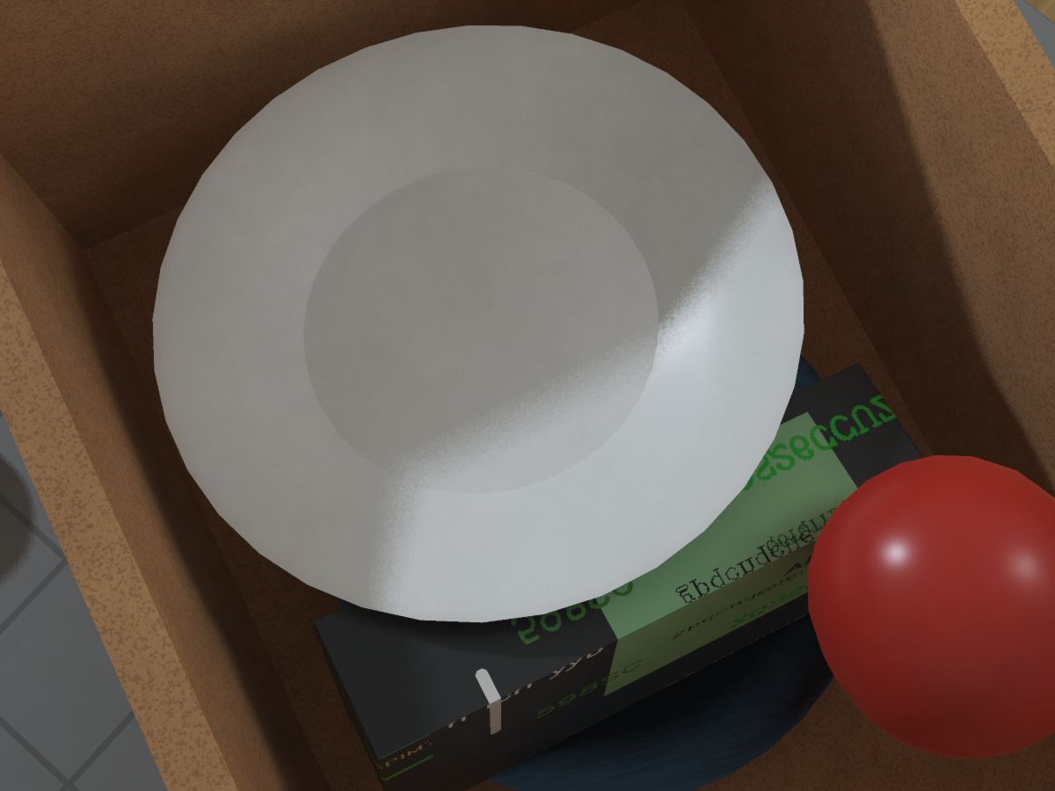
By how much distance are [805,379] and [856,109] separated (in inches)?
3.87

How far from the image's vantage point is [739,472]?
37.8 centimetres

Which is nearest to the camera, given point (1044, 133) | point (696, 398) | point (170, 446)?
point (1044, 133)

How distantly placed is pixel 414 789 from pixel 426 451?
96mm

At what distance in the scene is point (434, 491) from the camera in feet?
1.30

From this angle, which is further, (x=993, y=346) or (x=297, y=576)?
(x=993, y=346)

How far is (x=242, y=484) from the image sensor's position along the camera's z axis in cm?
38.8

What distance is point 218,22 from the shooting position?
409 mm

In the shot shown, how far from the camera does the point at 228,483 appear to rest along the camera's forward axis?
1.271 ft

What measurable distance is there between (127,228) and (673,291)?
207 millimetres

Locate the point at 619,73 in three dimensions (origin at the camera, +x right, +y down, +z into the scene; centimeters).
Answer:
(2.7, -9.4, 42.5)

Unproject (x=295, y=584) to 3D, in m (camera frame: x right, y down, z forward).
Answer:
(-0.077, 0.063, 0.490)

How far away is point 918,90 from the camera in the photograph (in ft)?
1.31

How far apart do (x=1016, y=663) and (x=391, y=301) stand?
19.5 cm

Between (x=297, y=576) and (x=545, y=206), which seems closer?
(x=297, y=576)

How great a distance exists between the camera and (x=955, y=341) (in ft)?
1.47

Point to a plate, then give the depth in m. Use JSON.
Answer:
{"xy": [478, 323], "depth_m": 0.415}

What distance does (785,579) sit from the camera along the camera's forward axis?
41.2cm
